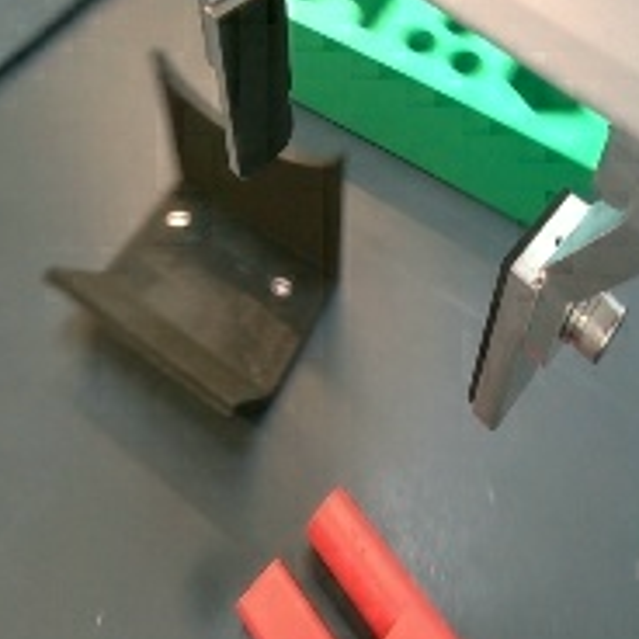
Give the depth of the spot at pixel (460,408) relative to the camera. roughly 289 mm
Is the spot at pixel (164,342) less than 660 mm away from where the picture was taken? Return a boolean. true
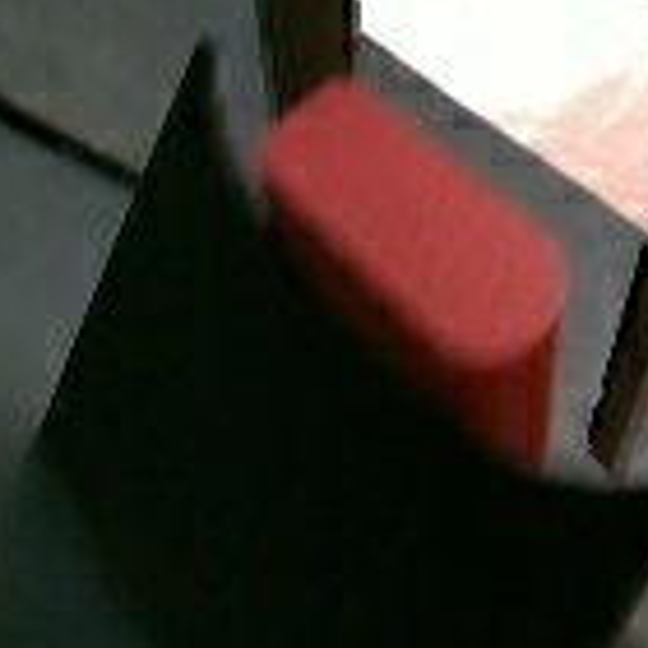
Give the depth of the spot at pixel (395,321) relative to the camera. roughly 115 mm
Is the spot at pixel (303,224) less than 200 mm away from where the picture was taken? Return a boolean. true
